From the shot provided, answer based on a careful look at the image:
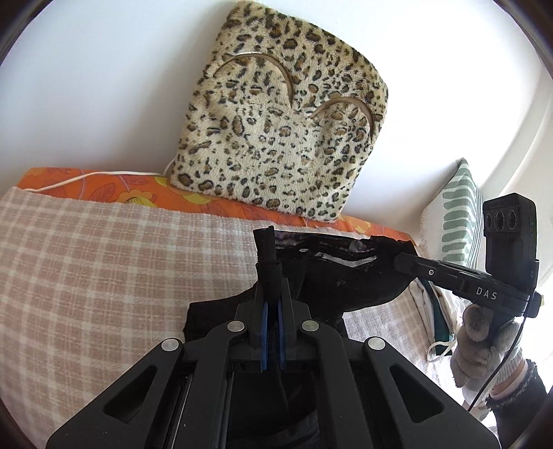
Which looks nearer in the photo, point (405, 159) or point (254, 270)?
point (254, 270)

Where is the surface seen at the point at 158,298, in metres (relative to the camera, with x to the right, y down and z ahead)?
(-0.134, 0.082, 0.219)

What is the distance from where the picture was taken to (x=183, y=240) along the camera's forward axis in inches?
11.42

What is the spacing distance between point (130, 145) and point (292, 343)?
1.569 ft

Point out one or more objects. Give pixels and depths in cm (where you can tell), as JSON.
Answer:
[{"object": "orange flowered sheet", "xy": [104, 190], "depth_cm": 28.2}, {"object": "leopard-print cushion", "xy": [277, 131], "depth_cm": 35.9}, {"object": "green striped pillow", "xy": [456, 214]}, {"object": "pink checked blanket", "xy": [86, 269]}, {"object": "small black sheer garment", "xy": [332, 273]}]

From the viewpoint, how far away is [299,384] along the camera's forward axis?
0.649 feet

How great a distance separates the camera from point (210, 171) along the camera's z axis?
35.6cm

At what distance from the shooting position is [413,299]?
17.53 inches

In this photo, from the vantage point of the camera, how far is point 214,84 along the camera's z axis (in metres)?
0.279

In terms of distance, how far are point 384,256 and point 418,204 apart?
796 mm

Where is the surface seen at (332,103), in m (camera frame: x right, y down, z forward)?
(0.114, -0.240, 0.345)

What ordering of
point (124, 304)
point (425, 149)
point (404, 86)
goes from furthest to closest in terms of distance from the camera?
point (425, 149) > point (404, 86) > point (124, 304)

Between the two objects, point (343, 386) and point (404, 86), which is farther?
point (404, 86)

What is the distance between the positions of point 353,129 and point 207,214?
32.8 cm

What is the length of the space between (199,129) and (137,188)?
15.0cm

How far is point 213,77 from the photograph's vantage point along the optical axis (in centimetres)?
27.4

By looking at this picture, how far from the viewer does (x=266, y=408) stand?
0.167m

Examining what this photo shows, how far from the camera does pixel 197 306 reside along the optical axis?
233mm
